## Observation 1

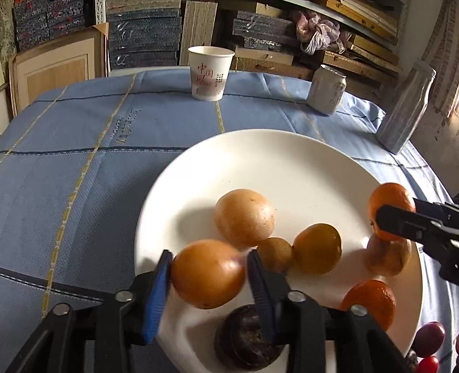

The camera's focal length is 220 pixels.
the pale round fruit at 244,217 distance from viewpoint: 0.143 meters.
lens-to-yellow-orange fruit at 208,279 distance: 0.092 meters.
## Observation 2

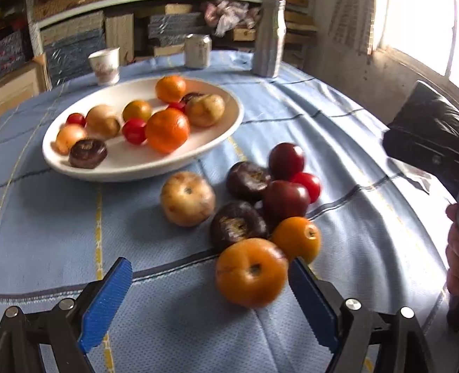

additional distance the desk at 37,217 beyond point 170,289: 0.022 meters.
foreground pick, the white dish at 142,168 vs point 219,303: Point 219,303.
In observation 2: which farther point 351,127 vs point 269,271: Point 351,127.
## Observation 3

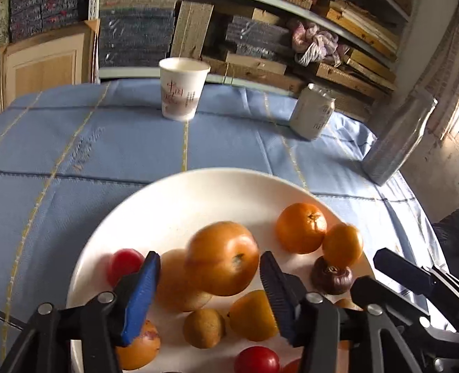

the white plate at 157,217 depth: 0.165 meters.
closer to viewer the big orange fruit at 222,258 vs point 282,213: The big orange fruit at 222,258.
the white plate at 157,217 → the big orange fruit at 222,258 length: 0.084 meters.
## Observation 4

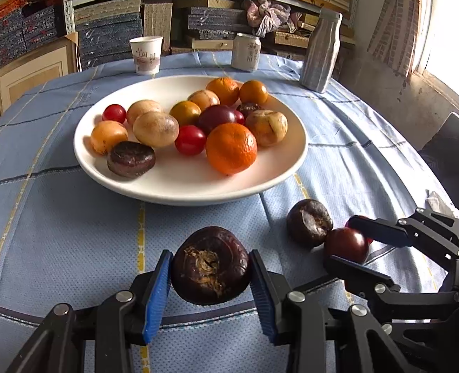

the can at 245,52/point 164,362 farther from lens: The can at 245,52.
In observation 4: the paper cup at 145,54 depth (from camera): 0.362 meters.
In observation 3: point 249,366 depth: 0.096 meters.
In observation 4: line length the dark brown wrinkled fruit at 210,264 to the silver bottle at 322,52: 0.490 meters.
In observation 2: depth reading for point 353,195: 0.209 meters.
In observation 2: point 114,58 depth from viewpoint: 0.377 meters.
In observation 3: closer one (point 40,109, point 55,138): Point 55,138.
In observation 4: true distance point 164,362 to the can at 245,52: 0.533 meters.
